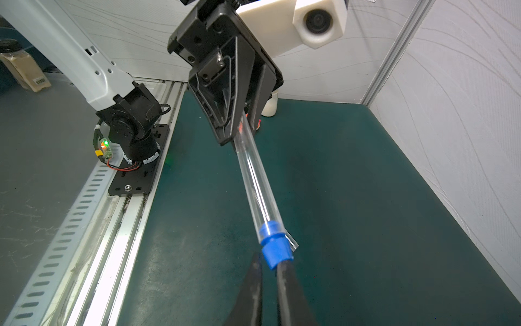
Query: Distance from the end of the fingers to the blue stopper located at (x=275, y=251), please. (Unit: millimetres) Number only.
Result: 11
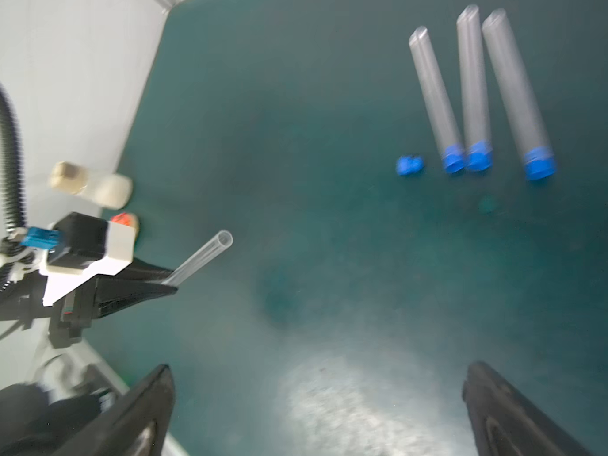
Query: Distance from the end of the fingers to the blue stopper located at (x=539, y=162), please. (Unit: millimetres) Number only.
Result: 242
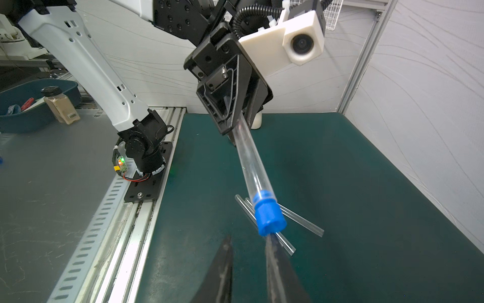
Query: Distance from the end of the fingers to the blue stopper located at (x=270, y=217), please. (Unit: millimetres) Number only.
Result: 20
